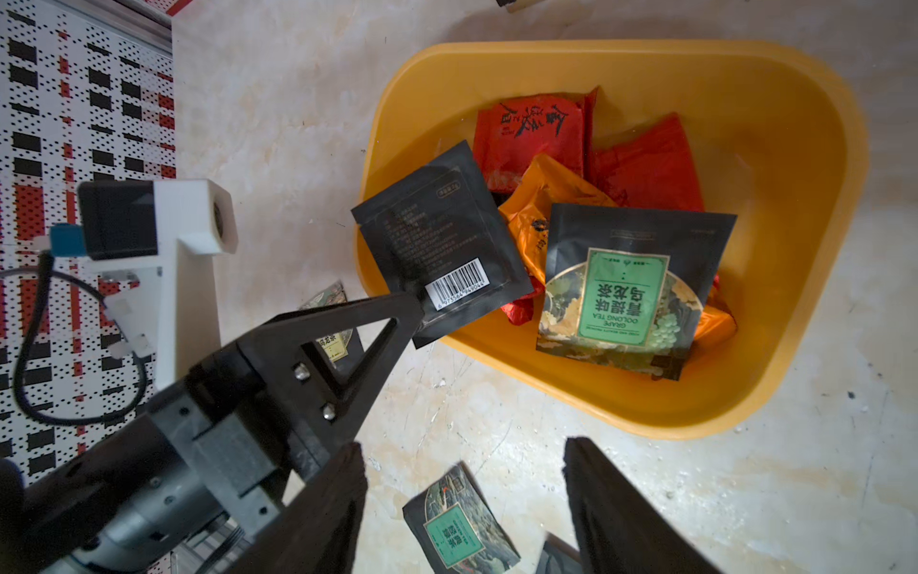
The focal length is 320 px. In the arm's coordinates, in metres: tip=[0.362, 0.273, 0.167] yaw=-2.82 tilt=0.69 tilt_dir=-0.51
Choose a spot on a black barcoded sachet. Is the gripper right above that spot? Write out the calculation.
Black barcoded sachet: pixel (436, 248)
Spot straight below the gripper: (567, 367)
Error right in the picture ≈ -0.060 m
Error up in the picture ≈ 0.073 m
Picture right, in the arm's axes = (cos(yaw), sin(yaw)) = (cos(-2.82), sin(-2.82)) = (-0.949, -0.316)
Picture up, in the arm's axes = (-sin(yaw), cos(yaw)) = (0.316, -0.949)
Move = error right × picture right + error up × picture up = -0.060 × (-0.949, -0.316) + 0.073 × (0.316, -0.949) = (0.080, -0.050) m
Target = tip + move = (0.362, 0.273) + (0.080, -0.050) = (0.442, 0.223) m
Distance to move = √(0.080² + (-0.050)²) = 0.094 m
Lined up (within 0.02 m)? 0.094 ≥ 0.02, so no
